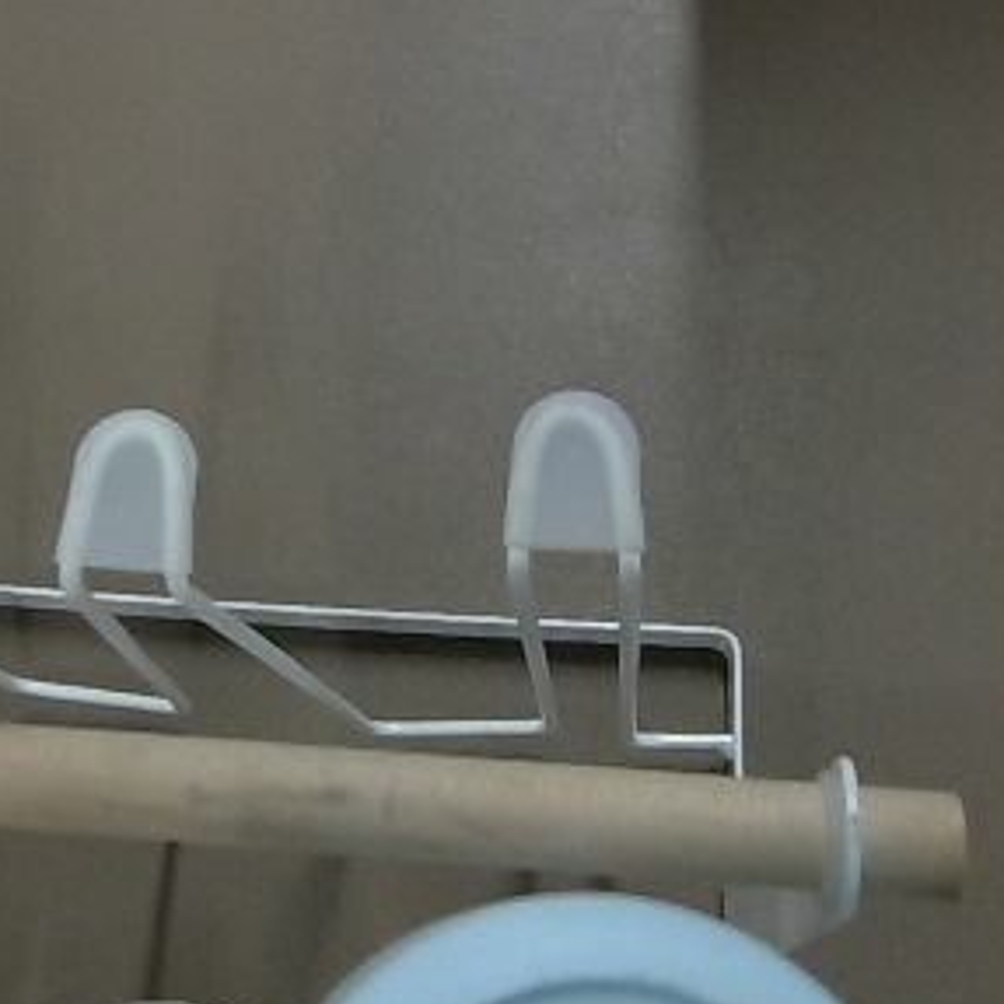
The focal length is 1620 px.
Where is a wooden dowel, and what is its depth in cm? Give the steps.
Position in the image: (92, 781)
Edge pixels: (64, 830), (71, 729)
Size in the image = √((71 − 64)² + (830 − 729)²) = 101 px
Real size ≈ 1.3 cm
Distance from the camera = focal length × real size / size in the image = 1620 × 1.3 / 101 = 20.9 cm
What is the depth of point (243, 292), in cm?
43.5
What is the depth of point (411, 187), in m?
0.45
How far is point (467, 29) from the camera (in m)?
0.46
